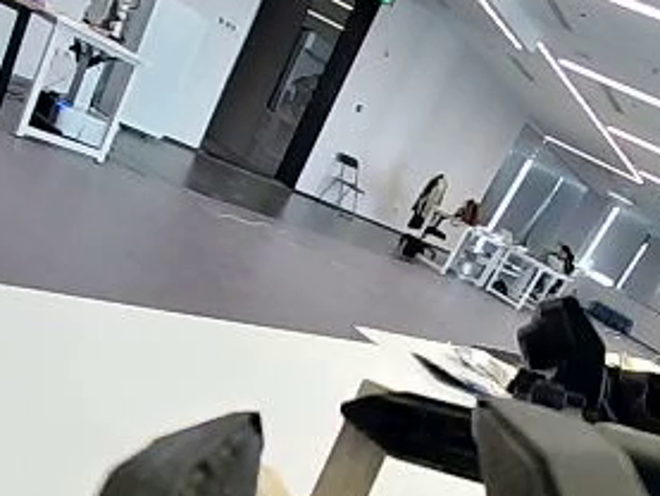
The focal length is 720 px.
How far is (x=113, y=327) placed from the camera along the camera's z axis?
0.610 metres

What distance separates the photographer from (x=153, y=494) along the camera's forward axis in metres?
0.067

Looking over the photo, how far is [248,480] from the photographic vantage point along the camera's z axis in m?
0.088

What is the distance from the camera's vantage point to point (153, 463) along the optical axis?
0.241 ft

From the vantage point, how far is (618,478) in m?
0.067

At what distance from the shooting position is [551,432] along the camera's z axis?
77 millimetres
